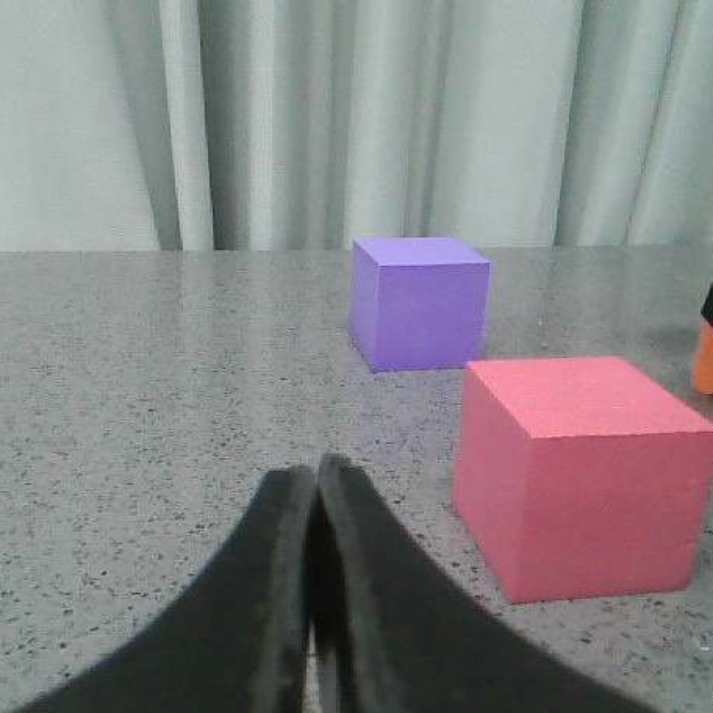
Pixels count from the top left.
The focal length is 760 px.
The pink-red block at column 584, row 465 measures 8.6 cm across.
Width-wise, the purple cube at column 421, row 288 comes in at 7.8 cm.
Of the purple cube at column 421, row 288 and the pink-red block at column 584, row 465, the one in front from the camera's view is the pink-red block.
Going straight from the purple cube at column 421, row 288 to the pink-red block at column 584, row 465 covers 18.4 cm.
